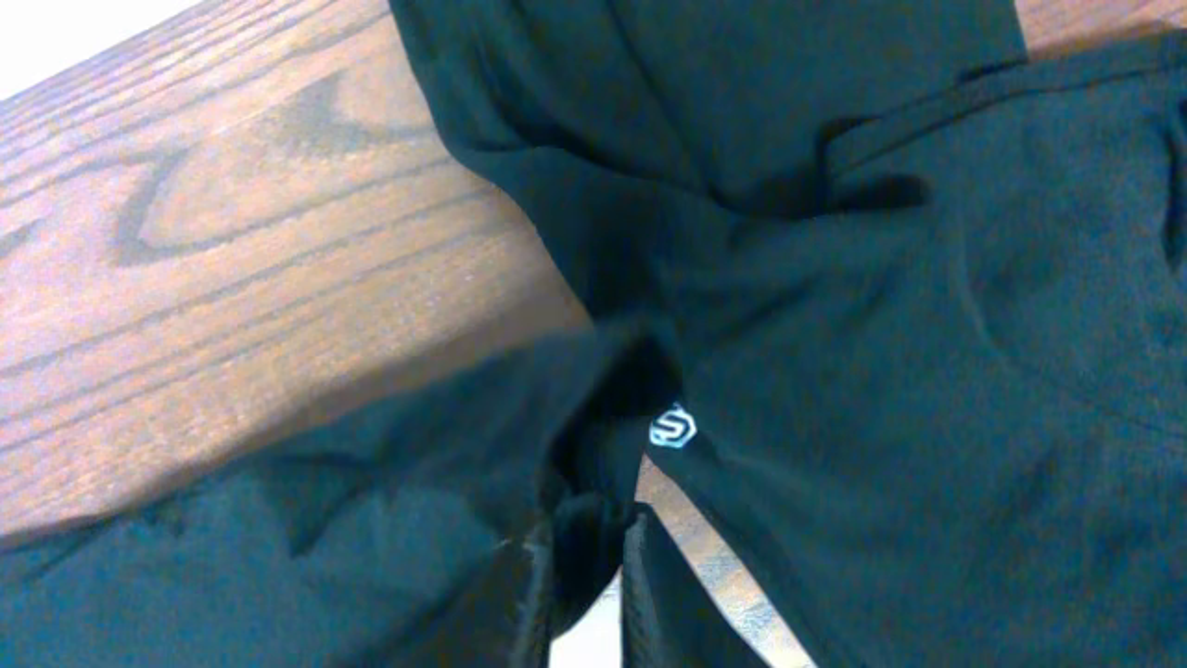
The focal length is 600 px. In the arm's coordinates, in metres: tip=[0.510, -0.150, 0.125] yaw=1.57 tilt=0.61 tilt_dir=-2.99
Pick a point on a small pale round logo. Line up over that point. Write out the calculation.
Small pale round logo: pixel (674, 427)
Where the gripper would land: (624, 487)
Offset right in the image ≈ 0.018 m
Offset up in the image ≈ 0.021 m
Image right, in the arm's axes = (cos(yaw), sin(yaw)) = (cos(1.57), sin(1.57)) = (0.001, 1.000)
Image up, in the arm's axes = (-sin(yaw), cos(yaw)) = (-1.000, 0.001)
Move = offset right × image right + offset up × image up = 0.018 × (0.001, 1.000) + 0.021 × (-1.000, 0.001) = (-0.021, 0.018) m
Target = tip + move = (0.510, -0.150) + (-0.021, 0.018) = (0.489, -0.132) m
Distance to move = √((-0.021)² + 0.018²) = 0.028 m
Lined up already (within 0.02 m)? 0.028 ≥ 0.02, so no
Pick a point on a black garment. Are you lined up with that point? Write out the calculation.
Black garment: pixel (909, 333)
Where the gripper would land: (624, 487)
Offset right in the image ≈ 0.092 m
Offset up in the image ≈ 0.050 m
Image right, in the arm's axes = (cos(yaw), sin(yaw)) = (cos(1.57), sin(1.57)) = (0.001, 1.000)
Image up, in the arm's axes = (-sin(yaw), cos(yaw)) = (-1.000, 0.001)
Move = offset right × image right + offset up × image up = 0.092 × (0.001, 1.000) + 0.050 × (-1.000, 0.001) = (-0.050, 0.092) m
Target = tip + move = (0.510, -0.150) + (-0.050, 0.092) = (0.460, -0.058) m
Distance to move = √((-0.050)² + 0.092²) = 0.105 m
Lined up (within 0.02 m)? 0.105 ≥ 0.02, so no
